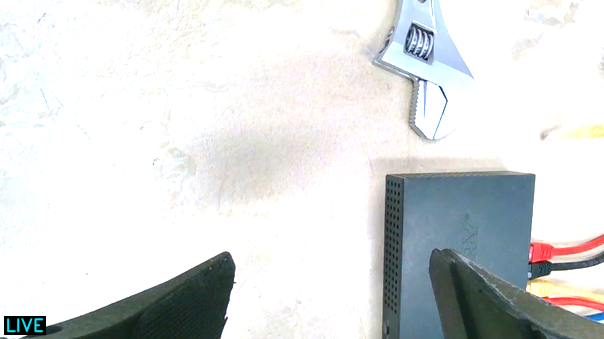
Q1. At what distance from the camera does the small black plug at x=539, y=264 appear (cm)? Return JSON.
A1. {"answer_cm": 28.0}

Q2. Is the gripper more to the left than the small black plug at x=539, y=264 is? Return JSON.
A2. {"answer": true}

